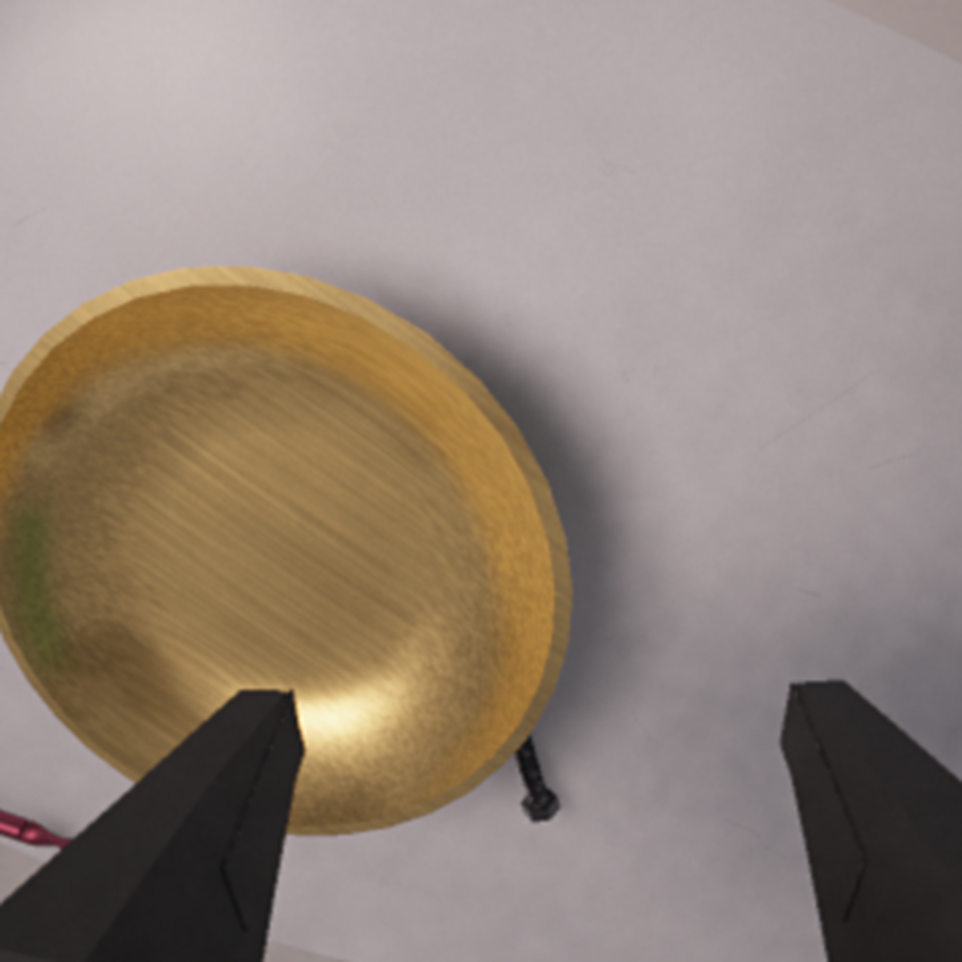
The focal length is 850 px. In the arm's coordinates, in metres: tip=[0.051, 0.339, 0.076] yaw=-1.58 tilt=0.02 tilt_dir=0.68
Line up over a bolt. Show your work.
Bolt: at (536, 785)
Where the gripper would land: (544, 562)
Gap right in the image ≈ -0.002 m
Gap up in the image ≈ -0.064 m
Image right, in the arm's axes = (cos(yaw), sin(yaw)) = (cos(-1.58), sin(-1.58)) = (-0.009, -1.000)
Image up, in the arm's axes = (-sin(yaw), cos(yaw)) = (1.000, -0.009)
Move = gap right × image right + gap up × image up = -0.002 × (-0.009, -1.000) + (-0.064) × (1.000, -0.009) = (-0.064, 0.003) m
Target = tip + move = (0.051, 0.339) + (-0.064, 0.003) = (-0.013, 0.342) m
Distance to move = √((-0.064)² + 0.003²) = 0.064 m
Lined up before the move (within 0.02 m)? 0.064 ≥ 0.02, so no
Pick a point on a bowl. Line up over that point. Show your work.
Bowl: at (274, 539)
Where the gripper would land: (544, 562)
Gap right in the image ≈ -0.054 m
Gap up in the image ≈ -0.003 m
Image right, in the arm's axes = (cos(yaw), sin(yaw)) = (cos(-1.58), sin(-1.58)) = (-0.009, -1.000)
Image up, in the arm's axes = (-sin(yaw), cos(yaw)) = (1.000, -0.009)
Move = gap right × image right + gap up × image up = -0.054 × (-0.009, -1.000) + (-0.003) × (1.000, -0.009) = (-0.003, 0.054) m
Target = tip + move = (0.051, 0.339) + (-0.003, 0.054) = (0.048, 0.393) m
Distance to move = √((-0.003)² + 0.054²) = 0.054 m
Lined up before the move (within 0.02 m)? 0.054 ≥ 0.02, so no
